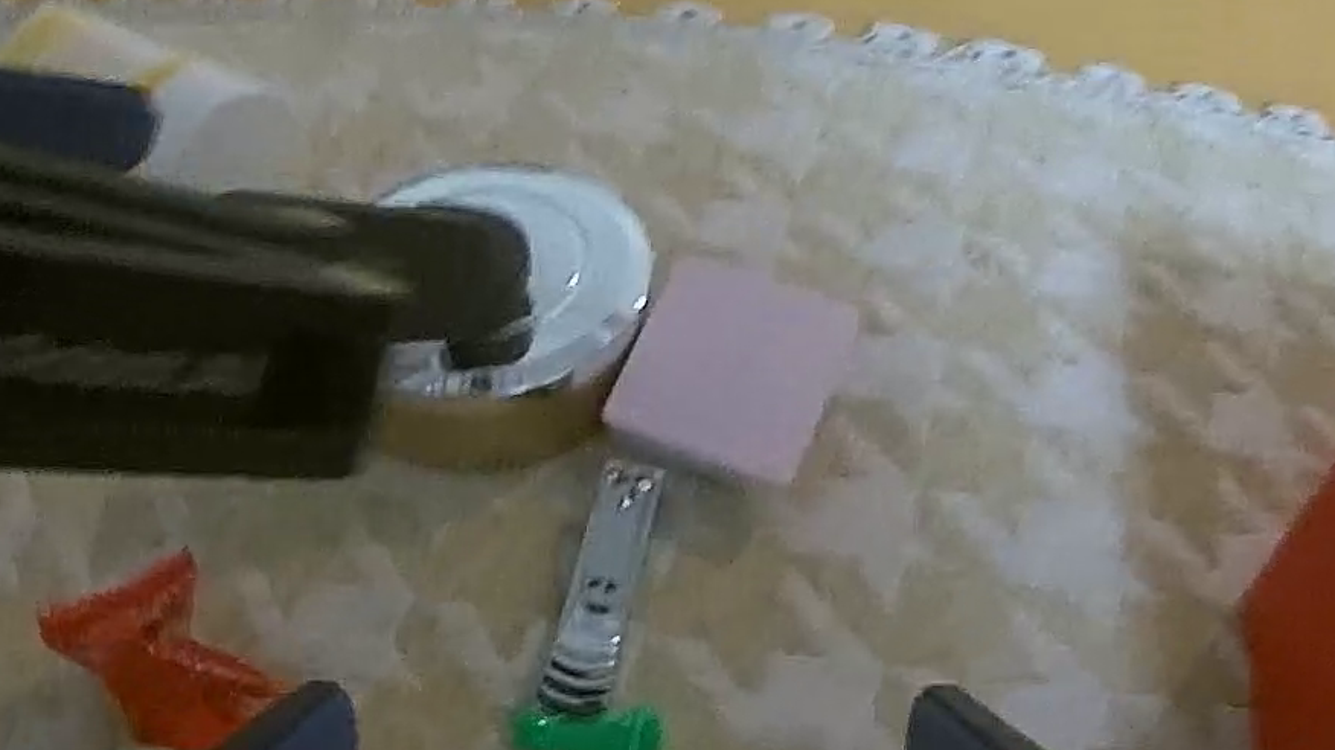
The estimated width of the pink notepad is 4 cm.
